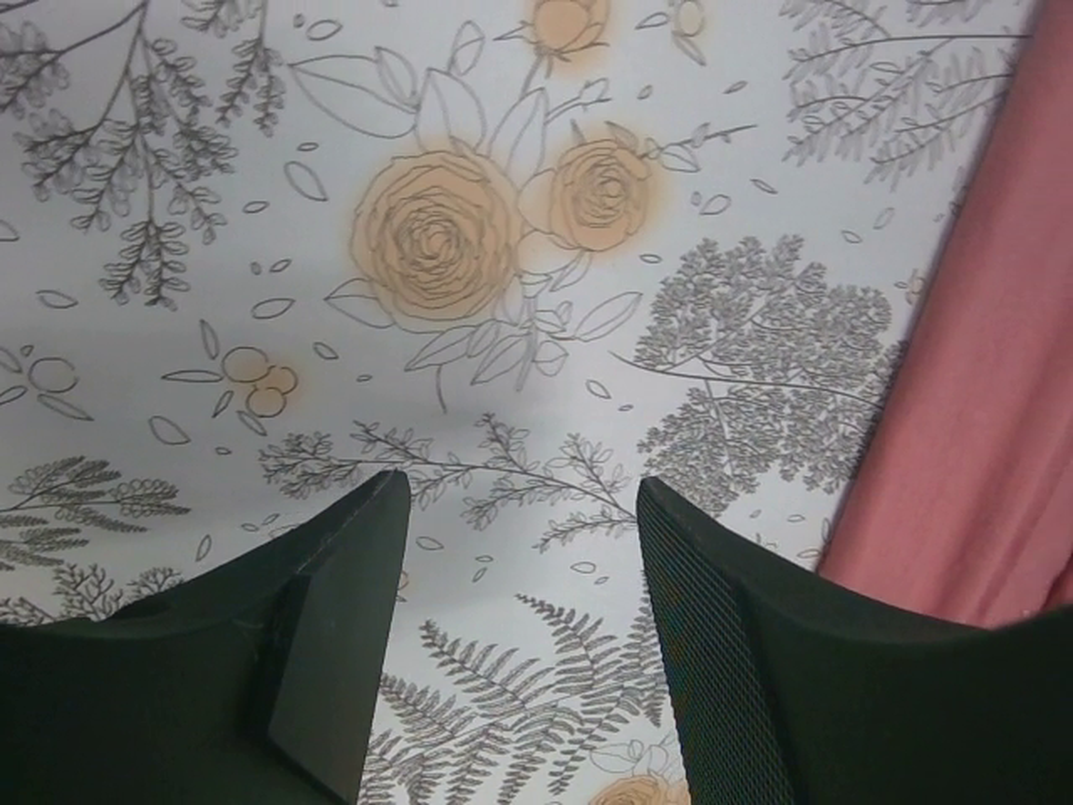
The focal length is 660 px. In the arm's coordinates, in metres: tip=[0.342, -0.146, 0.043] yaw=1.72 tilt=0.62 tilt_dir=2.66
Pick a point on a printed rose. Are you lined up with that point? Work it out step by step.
Printed rose: at (438, 225)
Where the gripper would land, going straight down: (478, 440)
Offset right in the image ≈ -0.008 m
Offset up in the image ≈ 0.056 m
Image right, in the arm's axes = (cos(yaw), sin(yaw)) = (cos(1.72), sin(1.72)) = (-0.149, 0.989)
Image up, in the arm's axes = (-sin(yaw), cos(yaw)) = (-0.989, -0.149)
Move = offset right · image right + offset up · image up = -0.008 · (-0.149, 0.989) + 0.056 · (-0.989, -0.149) = (-0.054, -0.016) m
New position = tip + move = (0.342, -0.146) + (-0.054, -0.016) = (0.288, -0.162) m
Length of the move = √((-0.054)² + (-0.016)²) = 0.056 m
Lined up (within 0.02 m)? 0.056 ≥ 0.02, so no
